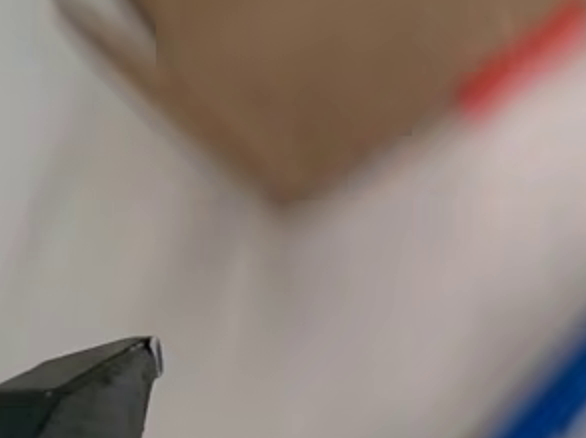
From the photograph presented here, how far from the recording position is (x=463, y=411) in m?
0.142

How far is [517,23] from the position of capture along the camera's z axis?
19.1 cm

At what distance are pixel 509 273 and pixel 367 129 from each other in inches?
1.91

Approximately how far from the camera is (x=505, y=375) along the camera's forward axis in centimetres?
14.4

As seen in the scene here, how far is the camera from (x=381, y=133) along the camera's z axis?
0.597 ft

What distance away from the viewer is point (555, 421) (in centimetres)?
13.7

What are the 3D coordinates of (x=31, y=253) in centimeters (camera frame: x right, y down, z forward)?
(-5.5, 0.8, 17.6)

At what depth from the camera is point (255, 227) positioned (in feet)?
0.565

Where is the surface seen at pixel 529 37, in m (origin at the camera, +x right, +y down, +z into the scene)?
(0.057, -0.044, 0.189)

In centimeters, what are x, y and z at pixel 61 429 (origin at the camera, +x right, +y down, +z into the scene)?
(-2.1, 1.9, 7.5)

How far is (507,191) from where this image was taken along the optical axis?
0.168 meters

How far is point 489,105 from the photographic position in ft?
0.596

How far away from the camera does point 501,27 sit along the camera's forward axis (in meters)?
0.191
